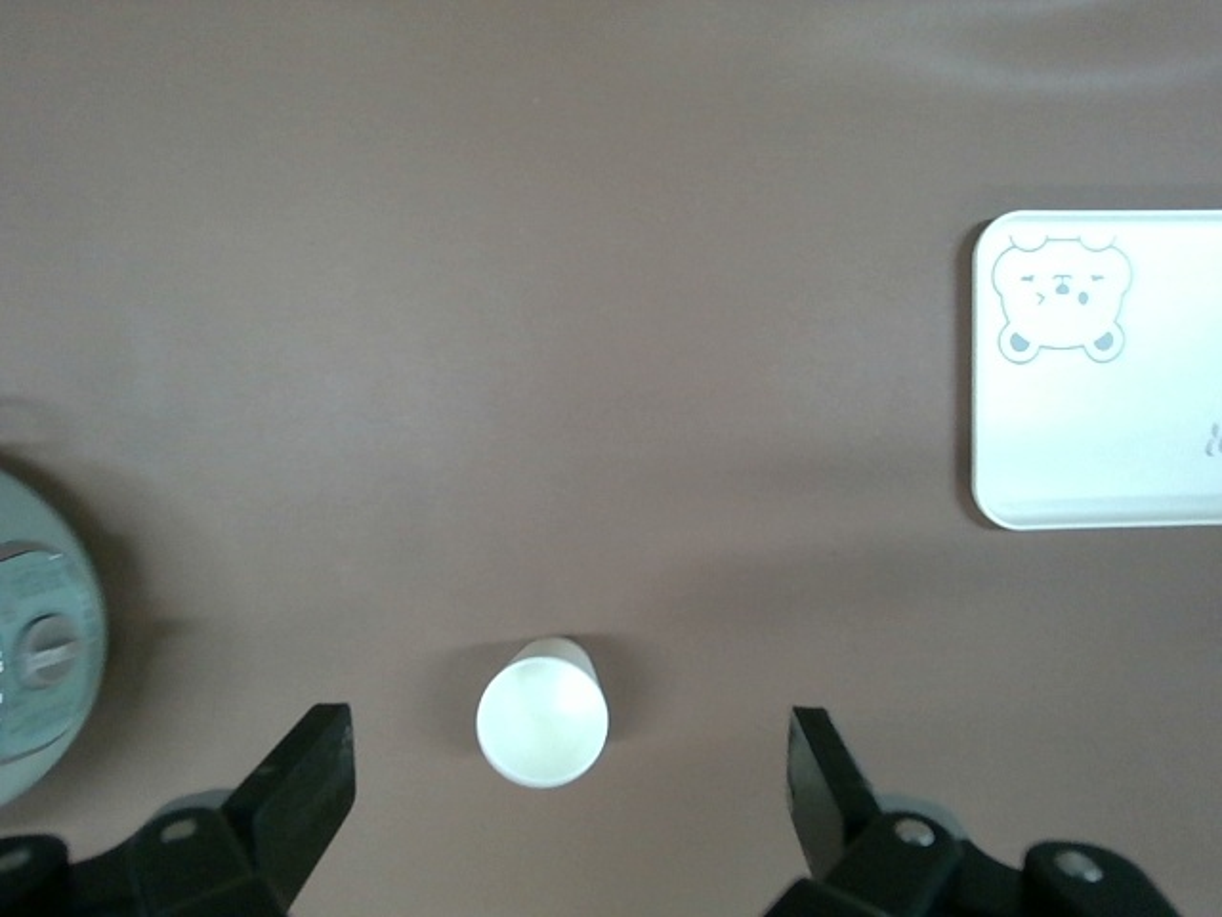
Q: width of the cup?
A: 3.1 inches
